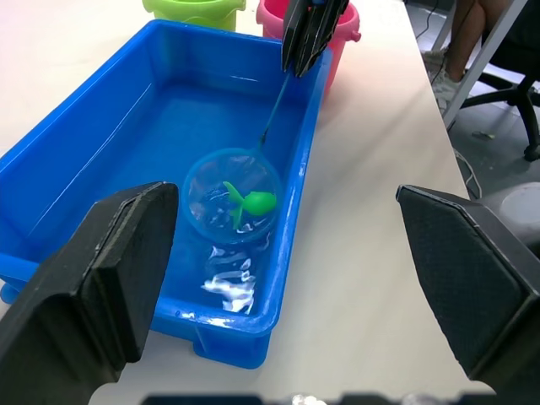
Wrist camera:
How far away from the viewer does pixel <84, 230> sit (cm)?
The camera sees pixel <84, 230> at a depth of 6.3 cm.
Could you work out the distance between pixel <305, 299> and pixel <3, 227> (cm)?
The Euclidean distance from pixel <305, 299> to pixel <3, 227> measures 19.3 cm.
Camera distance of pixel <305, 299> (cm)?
The depth of pixel <305, 299> is 21.8 cm.
